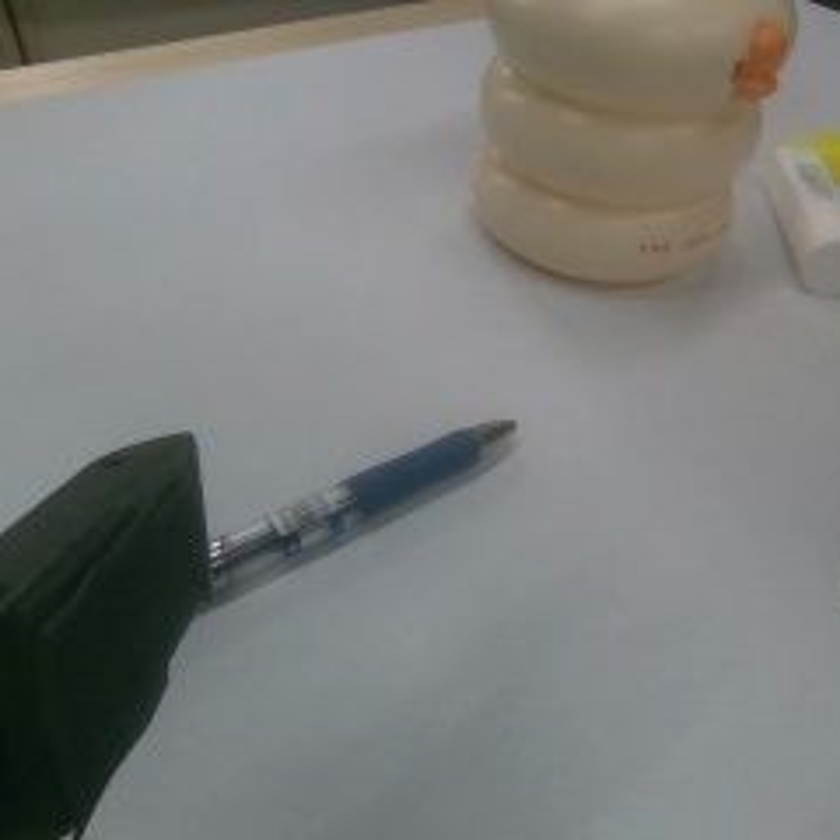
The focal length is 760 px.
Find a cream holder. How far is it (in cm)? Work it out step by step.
Pixel: (610, 148)
Edge pixels: (484, 143), (757, 143)
Size in pixels = 757 - 484 = 273 px
True size: about 9.5 cm
Distance from the camera = focal length * true size / size in pixels = 760 * 9.5 / 273 = 26.4 cm
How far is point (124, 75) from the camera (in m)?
0.445
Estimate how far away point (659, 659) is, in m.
0.180
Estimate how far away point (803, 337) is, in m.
0.274
